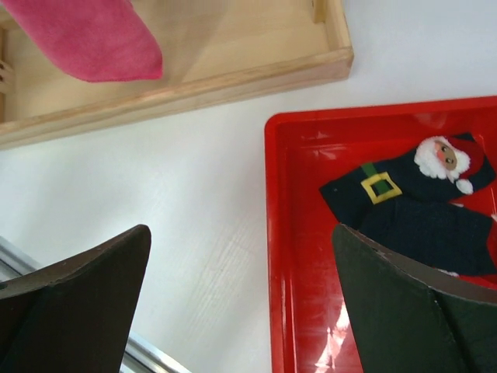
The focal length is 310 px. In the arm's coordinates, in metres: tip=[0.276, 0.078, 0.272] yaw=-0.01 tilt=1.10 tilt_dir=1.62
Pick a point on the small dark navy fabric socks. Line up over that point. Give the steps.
Small dark navy fabric socks: pixel (419, 225)
Where the gripper would land: (265, 245)
Error right in the picture ≈ 0.175 m
Error up in the picture ≈ 0.022 m
Picture right, in the arm's axes = (cos(yaw), sin(yaw)) = (cos(-0.01), sin(-0.01)) = (1.000, -0.010)
Picture up, in the arm's axes = (-sin(yaw), cos(yaw)) = (0.010, 1.000)
Move = error right × picture right + error up × picture up = 0.175 × (1.000, -0.010) + 0.022 × (0.010, 1.000) = (0.175, 0.020) m
Target = tip + move = (0.276, 0.078) + (0.175, 0.020) = (0.451, 0.098) m
Length of the move = √(0.175² + 0.020²) = 0.176 m
Lined up already (within 0.02 m)? 0.176 ≥ 0.02, so no
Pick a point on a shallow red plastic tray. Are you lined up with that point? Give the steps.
Shallow red plastic tray: pixel (295, 272)
Where the gripper would land: (265, 245)
Error right in the picture ≈ 0.033 m
Error up in the picture ≈ -0.032 m
Picture right, in the arm's axes = (cos(yaw), sin(yaw)) = (cos(-0.01), sin(-0.01)) = (1.000, -0.010)
Picture up, in the arm's axes = (-sin(yaw), cos(yaw)) = (0.010, 1.000)
Move = error right × picture right + error up × picture up = 0.033 × (1.000, -0.010) + (-0.032) × (0.010, 1.000) = (0.033, -0.032) m
Target = tip + move = (0.276, 0.078) + (0.033, -0.032) = (0.309, 0.046) m
Length of the move = √(0.033² + (-0.032)²) = 0.046 m
Lined up (within 0.02 m)? 0.046 ≥ 0.02, so no
